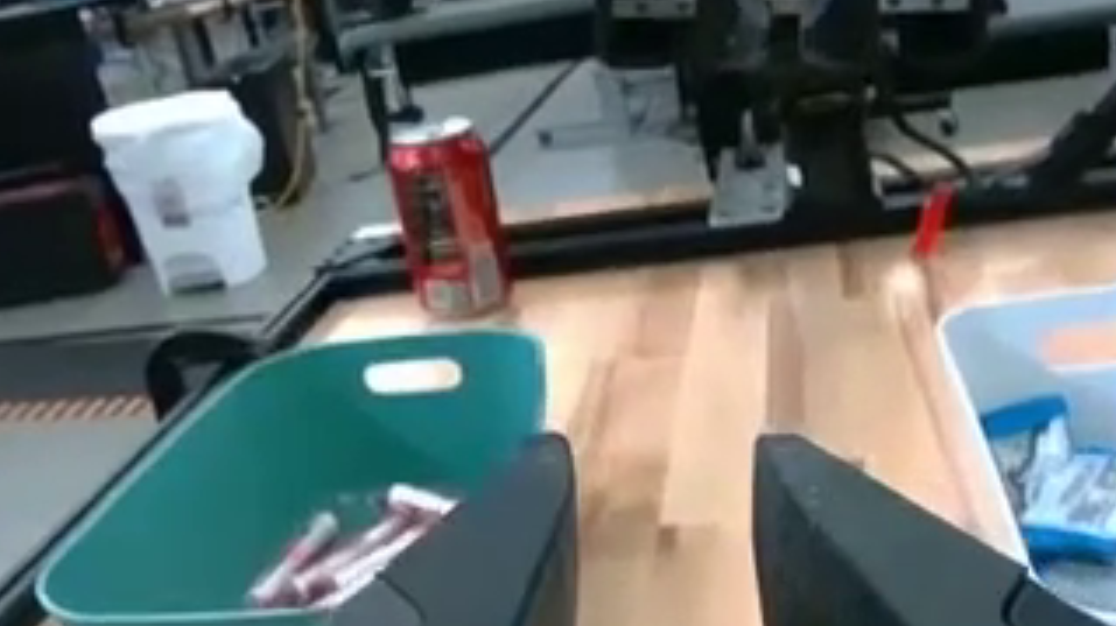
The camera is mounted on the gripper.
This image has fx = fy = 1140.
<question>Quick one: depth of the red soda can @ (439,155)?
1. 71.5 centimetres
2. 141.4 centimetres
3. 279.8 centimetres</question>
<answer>1</answer>
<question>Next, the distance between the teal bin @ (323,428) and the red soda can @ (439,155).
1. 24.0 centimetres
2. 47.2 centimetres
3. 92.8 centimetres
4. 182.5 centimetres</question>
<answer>1</answer>
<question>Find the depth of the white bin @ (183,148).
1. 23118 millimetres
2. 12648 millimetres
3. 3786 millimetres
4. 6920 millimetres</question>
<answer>3</answer>
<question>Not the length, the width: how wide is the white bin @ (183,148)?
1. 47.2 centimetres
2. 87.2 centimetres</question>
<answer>1</answer>
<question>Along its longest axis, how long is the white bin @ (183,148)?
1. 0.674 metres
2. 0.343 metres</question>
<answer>1</answer>
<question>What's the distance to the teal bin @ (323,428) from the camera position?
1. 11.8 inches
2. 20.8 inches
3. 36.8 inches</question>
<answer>2</answer>
